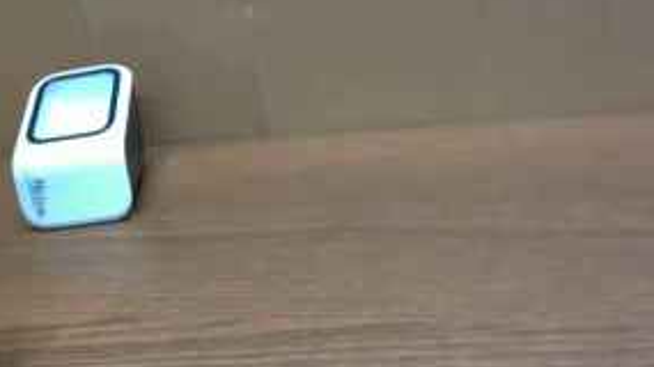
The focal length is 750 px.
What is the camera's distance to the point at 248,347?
406 millimetres

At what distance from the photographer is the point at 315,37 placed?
2.031 feet

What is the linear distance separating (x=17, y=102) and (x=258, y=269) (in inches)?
14.18

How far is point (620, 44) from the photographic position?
0.596m

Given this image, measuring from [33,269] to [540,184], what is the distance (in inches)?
13.84

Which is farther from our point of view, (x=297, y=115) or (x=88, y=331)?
(x=297, y=115)

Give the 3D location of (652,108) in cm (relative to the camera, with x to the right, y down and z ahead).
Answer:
(23.7, -5.6, 61.5)

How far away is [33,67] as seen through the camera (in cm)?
66.8

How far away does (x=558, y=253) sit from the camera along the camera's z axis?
18.11 inches

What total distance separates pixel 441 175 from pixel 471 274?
12.4 cm

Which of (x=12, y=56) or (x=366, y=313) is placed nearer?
(x=366, y=313)

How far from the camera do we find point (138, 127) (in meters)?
0.605

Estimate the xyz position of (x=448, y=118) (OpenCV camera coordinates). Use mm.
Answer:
(94, -54, 638)

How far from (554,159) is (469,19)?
124mm

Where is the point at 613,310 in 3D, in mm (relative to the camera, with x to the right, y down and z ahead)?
(139, 64, 410)

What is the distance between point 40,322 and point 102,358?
65 mm

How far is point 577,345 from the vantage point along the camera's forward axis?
389mm

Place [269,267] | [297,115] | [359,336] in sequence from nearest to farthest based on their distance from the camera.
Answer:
[359,336], [269,267], [297,115]

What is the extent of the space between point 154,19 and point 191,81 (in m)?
0.063

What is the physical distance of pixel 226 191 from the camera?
0.576 meters

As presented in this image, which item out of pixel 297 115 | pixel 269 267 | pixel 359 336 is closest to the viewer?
pixel 359 336

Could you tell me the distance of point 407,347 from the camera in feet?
1.299
